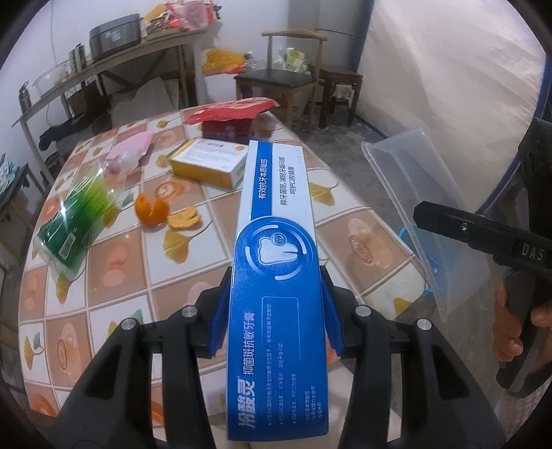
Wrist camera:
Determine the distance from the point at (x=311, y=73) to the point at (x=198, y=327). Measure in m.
1.569 metres
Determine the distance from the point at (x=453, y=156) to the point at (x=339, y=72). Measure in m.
0.904 metres
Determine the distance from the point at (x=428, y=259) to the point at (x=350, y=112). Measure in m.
1.603 metres
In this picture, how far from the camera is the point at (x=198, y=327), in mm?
71 millimetres
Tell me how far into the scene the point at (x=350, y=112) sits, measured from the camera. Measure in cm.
139.9 centimetres
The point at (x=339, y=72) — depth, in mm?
1111 millimetres
